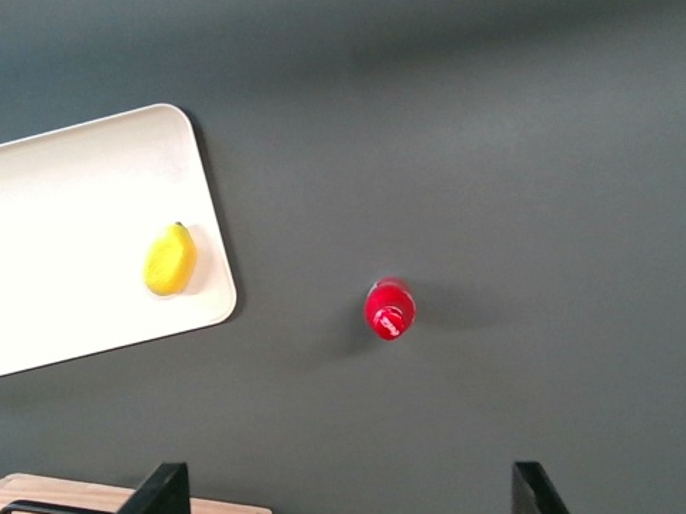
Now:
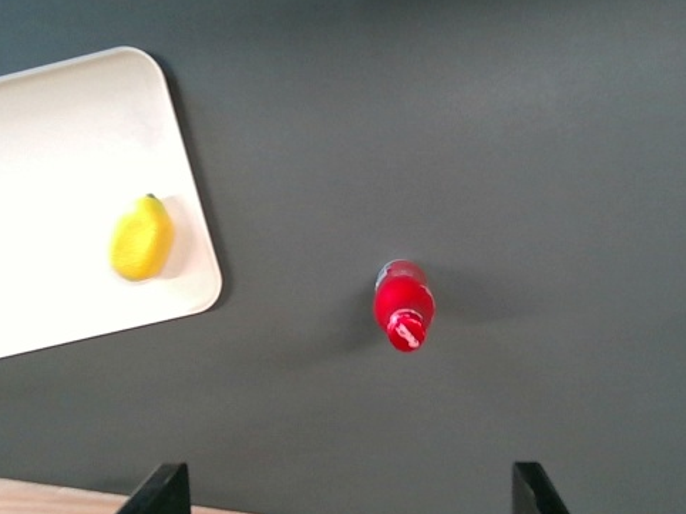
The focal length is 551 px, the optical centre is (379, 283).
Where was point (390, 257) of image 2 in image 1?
[380, 274]
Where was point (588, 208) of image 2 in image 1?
[548, 231]
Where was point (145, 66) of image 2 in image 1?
[177, 118]
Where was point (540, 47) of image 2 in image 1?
[501, 99]
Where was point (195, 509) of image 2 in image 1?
[206, 502]
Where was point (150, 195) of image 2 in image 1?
[178, 223]
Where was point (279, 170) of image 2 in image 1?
[286, 201]
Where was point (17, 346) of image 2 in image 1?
[59, 355]
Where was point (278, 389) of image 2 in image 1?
[284, 391]
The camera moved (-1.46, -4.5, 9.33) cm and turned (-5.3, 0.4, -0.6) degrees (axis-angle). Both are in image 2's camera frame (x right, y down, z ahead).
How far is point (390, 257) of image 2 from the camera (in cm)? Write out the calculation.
In image 1: (380, 274)
Lens distortion: small
With the camera's turn undone = (380, 274) rotated by (5.3, -0.4, 0.6) degrees = (377, 223)
Shift in y = 223 - 257 = -34 px
Pixels from centre = 223 - 283 = -60 px
Depth = (focal length * move down - pixels from centre * move ahead) / shift = (551 * (-4.5) - (-60) * 9.33) / (-34) = (-2479.5 - (-559.8)) / (-34) = -1919.7 / (-34) = 56.5 cm
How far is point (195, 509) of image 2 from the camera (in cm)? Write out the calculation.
In image 1: (206, 502)
Lens distortion: small
With the camera's turn undone = (206, 502) rotated by (5.3, -0.4, 0.6) degrees = (205, 444)
Shift in y = 444 - 509 = -65 px
Pixels from centre = 444 - 283 = 161 px
Depth = (focal length * move down - pixels from centre * move ahead) / shift = (551 * (-4.5) - 161 * 9.33) / (-65) = (-2479.5 - 1502.13) / (-65) = -3981.63 / (-65) = 61.3 cm
